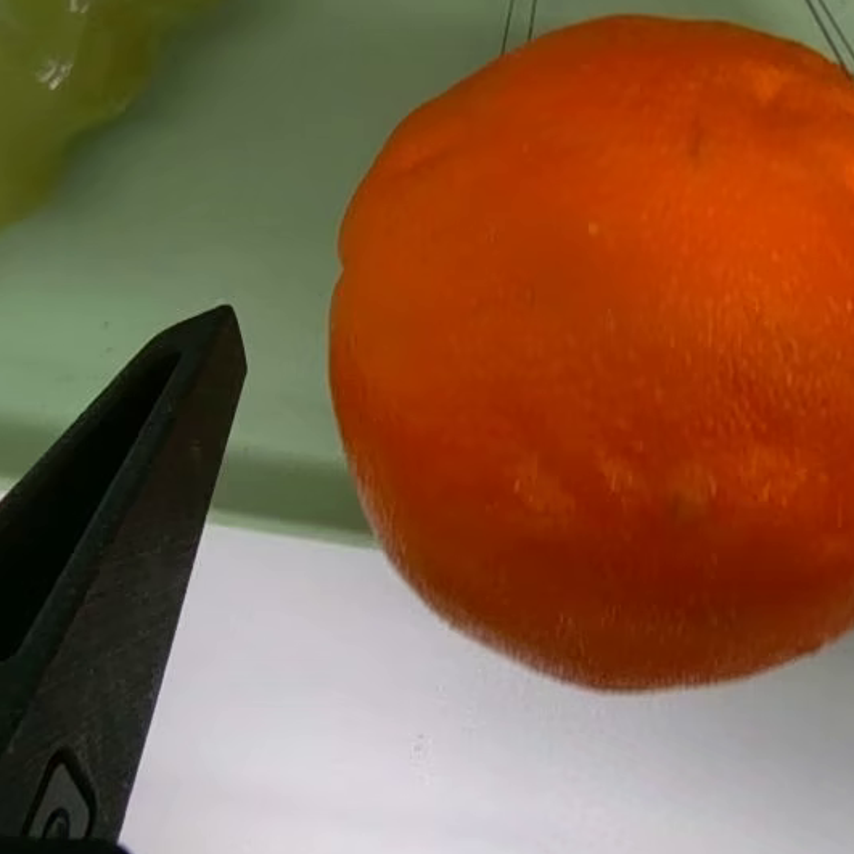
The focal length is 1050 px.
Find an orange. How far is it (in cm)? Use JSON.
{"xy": [661, 324], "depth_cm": 8.9}
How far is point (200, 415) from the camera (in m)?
0.107
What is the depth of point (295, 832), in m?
0.207
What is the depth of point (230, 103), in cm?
15.3
